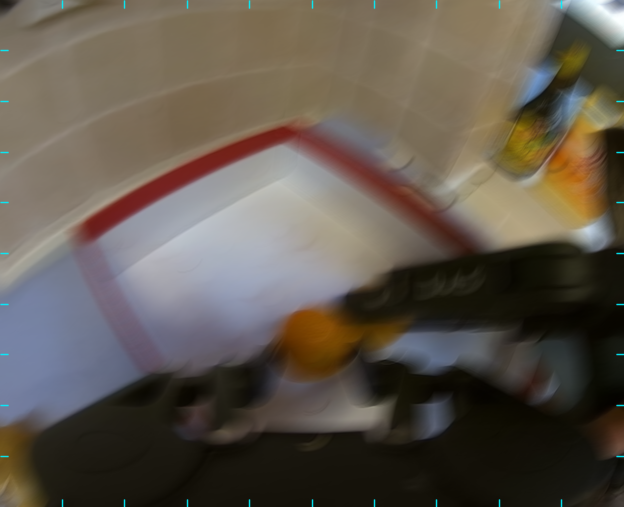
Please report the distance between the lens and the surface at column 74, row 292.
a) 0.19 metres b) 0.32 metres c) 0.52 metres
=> a)
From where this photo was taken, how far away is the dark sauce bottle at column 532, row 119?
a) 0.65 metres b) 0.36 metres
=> b)
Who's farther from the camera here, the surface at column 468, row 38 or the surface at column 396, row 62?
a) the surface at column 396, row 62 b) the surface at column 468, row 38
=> a)
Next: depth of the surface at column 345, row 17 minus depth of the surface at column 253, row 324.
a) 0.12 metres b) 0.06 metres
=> b)
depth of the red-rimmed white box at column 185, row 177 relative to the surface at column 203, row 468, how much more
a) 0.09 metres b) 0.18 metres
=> b)
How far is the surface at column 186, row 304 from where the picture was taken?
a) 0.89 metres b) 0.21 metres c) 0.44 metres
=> b)
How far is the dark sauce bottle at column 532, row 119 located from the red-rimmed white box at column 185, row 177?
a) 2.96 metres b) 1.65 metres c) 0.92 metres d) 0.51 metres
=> d)
